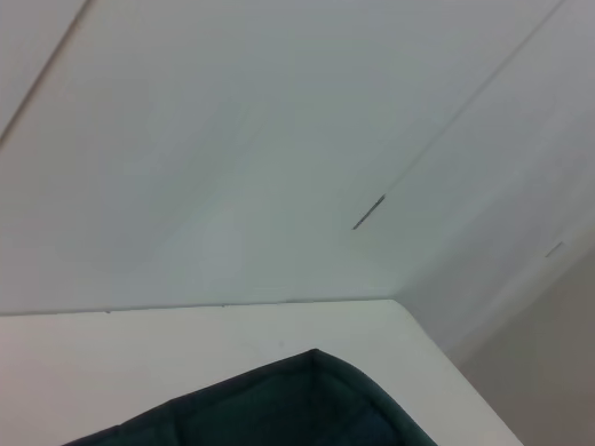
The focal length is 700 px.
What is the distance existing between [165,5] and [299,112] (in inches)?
5.68

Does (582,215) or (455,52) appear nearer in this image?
(455,52)

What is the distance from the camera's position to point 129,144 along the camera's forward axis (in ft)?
1.229

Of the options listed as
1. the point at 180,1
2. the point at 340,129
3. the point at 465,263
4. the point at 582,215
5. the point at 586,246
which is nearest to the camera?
the point at 180,1

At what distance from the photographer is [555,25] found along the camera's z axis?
22.33 inches

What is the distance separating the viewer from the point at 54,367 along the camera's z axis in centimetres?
42.3

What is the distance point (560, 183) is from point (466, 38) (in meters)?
0.501

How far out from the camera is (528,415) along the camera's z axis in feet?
5.023

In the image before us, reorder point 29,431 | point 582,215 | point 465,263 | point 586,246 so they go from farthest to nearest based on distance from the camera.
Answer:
point 586,246 > point 582,215 > point 465,263 > point 29,431

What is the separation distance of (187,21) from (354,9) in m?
0.110

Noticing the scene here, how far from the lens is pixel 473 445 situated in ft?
2.399

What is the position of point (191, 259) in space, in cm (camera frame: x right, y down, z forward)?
(-7.7, 2.6, 50.8)

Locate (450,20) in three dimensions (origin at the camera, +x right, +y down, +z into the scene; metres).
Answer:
(0.101, -0.135, 0.468)

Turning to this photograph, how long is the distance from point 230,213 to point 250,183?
0.096 ft

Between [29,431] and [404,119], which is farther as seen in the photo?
[404,119]

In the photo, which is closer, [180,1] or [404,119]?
[180,1]

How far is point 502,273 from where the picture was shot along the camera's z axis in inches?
45.12

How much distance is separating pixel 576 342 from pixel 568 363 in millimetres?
47

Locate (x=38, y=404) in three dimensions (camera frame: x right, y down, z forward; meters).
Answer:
(-0.147, 0.103, 0.395)

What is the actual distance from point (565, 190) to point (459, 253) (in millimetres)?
194

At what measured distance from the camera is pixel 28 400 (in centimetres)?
39.2

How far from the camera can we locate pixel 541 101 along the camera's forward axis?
0.675 meters

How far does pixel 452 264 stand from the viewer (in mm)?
930
